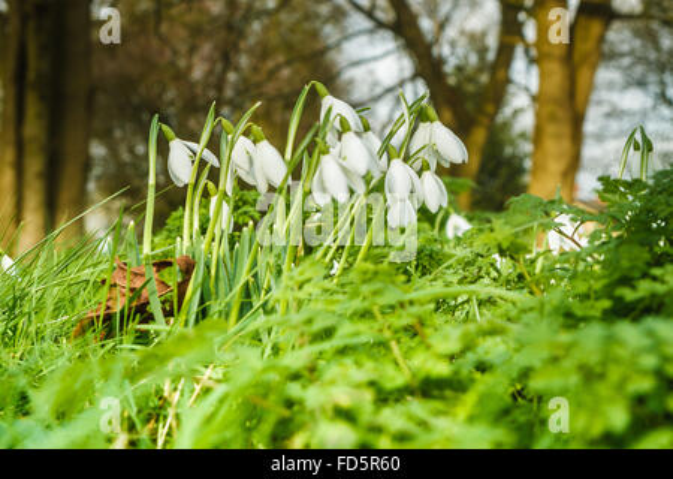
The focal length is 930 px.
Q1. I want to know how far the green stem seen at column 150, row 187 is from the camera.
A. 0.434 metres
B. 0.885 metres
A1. A

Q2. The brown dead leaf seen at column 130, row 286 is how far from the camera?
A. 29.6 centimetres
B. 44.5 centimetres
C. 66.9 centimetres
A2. B

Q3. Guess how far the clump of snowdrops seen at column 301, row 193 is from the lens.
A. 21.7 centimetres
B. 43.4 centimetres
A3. B

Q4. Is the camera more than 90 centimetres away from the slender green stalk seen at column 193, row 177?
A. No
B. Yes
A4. A

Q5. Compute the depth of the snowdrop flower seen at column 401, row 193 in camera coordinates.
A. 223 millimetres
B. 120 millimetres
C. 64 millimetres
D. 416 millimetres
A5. D

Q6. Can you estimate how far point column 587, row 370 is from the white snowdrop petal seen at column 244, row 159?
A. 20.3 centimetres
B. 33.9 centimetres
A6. A

